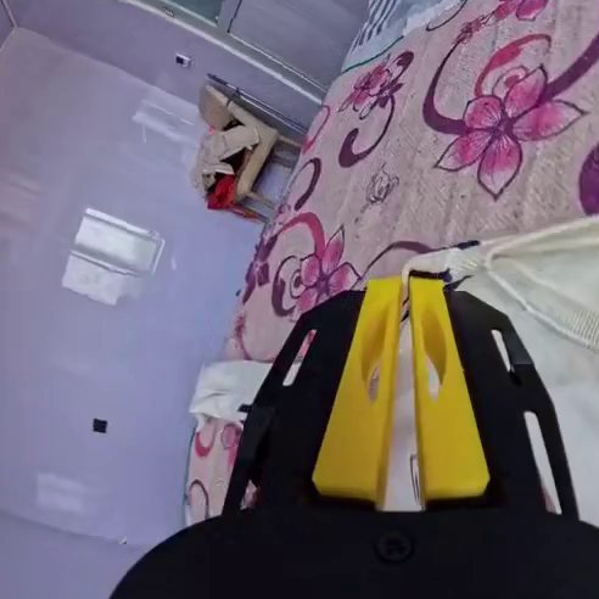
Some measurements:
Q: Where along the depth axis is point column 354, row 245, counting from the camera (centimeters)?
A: ~41 centimeters
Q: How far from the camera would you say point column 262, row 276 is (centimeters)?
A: ~67 centimeters
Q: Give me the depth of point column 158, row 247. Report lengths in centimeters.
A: ~238 centimeters
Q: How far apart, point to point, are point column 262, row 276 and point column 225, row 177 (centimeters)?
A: ~168 centimeters
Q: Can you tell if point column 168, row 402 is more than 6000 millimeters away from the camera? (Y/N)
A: N
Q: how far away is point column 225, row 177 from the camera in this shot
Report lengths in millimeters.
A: ~2135 millimeters
